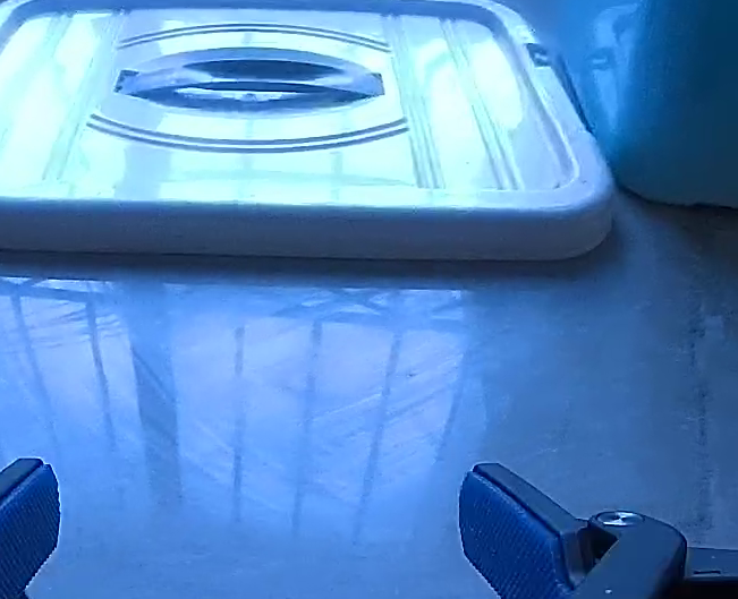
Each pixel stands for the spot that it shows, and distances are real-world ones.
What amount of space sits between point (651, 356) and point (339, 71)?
20.9cm

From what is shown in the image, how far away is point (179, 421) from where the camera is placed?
0.26 m

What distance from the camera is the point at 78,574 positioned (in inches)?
8.52

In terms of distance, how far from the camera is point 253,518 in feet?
0.78

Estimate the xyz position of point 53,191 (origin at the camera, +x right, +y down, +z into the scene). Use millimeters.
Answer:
(-120, -41, 309)

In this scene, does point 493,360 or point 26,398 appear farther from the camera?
point 493,360

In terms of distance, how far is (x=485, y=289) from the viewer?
1.052 ft

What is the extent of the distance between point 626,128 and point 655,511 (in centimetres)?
18.2

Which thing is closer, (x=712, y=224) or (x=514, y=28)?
(x=712, y=224)

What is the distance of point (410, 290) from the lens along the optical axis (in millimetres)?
317

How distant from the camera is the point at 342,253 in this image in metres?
0.32

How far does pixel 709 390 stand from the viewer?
0.29 metres

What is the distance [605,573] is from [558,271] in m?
0.25

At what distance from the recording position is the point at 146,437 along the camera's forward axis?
0.837ft

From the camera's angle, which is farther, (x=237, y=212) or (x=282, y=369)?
(x=237, y=212)

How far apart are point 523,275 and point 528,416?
0.232ft

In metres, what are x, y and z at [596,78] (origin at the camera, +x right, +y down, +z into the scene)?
(0.114, -0.107, 0.400)

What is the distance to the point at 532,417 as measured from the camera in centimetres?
27.6

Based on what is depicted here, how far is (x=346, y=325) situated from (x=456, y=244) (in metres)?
0.06

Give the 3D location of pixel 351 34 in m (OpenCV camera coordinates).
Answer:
(-0.007, -0.144, 0.448)

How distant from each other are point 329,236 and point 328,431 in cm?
8.6

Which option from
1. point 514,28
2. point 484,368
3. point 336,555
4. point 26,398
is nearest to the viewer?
point 336,555

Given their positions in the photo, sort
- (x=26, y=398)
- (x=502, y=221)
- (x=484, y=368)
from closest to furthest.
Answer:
(x=26, y=398), (x=484, y=368), (x=502, y=221)
